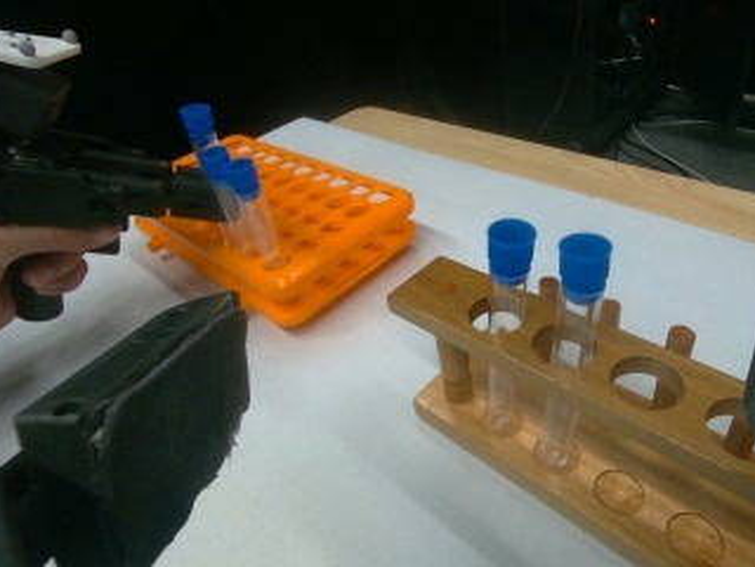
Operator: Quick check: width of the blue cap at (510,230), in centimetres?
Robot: 1.4 centimetres
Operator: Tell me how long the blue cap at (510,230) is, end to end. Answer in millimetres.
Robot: 22 millimetres
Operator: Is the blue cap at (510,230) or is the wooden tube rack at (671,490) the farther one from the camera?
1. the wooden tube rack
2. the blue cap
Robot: 1
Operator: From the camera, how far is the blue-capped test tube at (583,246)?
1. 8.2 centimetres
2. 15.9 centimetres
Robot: 2
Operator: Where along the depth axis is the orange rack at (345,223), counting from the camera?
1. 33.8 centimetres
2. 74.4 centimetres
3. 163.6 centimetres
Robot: 1
